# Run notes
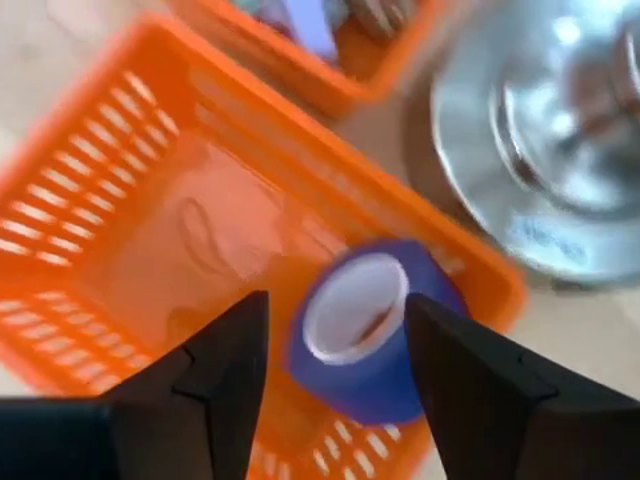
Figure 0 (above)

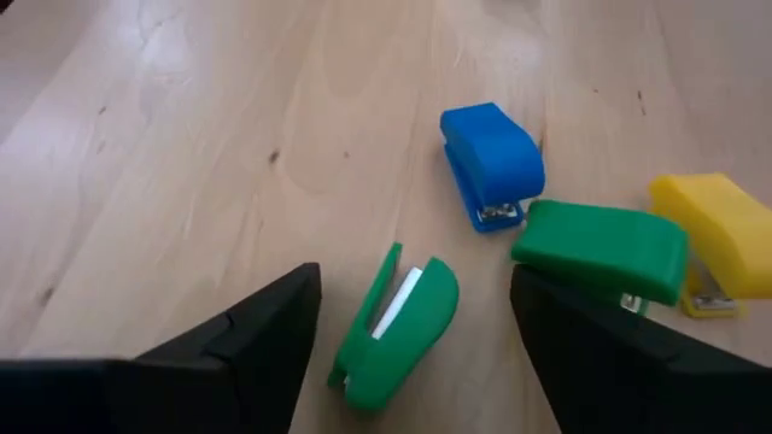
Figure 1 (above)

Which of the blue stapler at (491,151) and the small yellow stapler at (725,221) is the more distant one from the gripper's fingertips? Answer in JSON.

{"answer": "small yellow stapler"}

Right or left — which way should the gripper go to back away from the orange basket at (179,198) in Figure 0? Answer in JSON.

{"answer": "right"}

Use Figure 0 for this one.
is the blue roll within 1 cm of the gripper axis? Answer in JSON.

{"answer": false}

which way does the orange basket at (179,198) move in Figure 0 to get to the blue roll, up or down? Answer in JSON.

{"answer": "down"}

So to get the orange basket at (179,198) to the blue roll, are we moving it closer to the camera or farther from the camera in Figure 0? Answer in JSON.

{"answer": "closer"}

